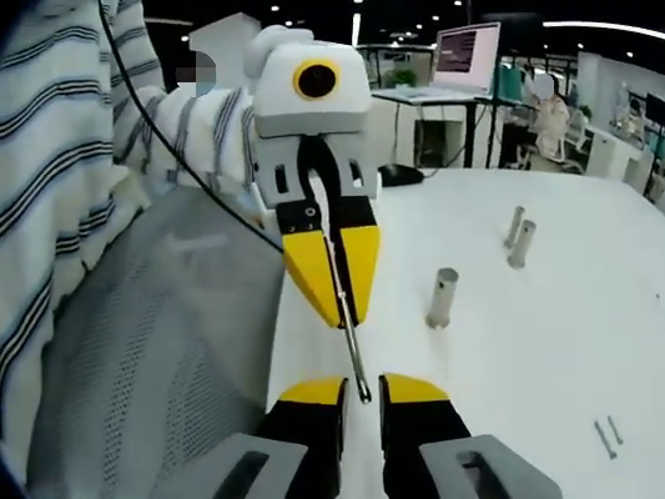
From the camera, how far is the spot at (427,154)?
The camera is 2.123 metres from the spot at (427,154).
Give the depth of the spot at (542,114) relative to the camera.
It's roughly 1.459 metres from the lens.
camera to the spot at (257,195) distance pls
Maybe 0.144 metres.
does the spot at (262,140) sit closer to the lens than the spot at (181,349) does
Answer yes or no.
Yes.
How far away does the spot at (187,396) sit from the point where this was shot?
The camera is 0.170 metres from the spot at (187,396).
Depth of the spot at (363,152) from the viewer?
0.164 metres or so.
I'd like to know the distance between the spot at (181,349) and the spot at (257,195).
I get 0.156 metres.
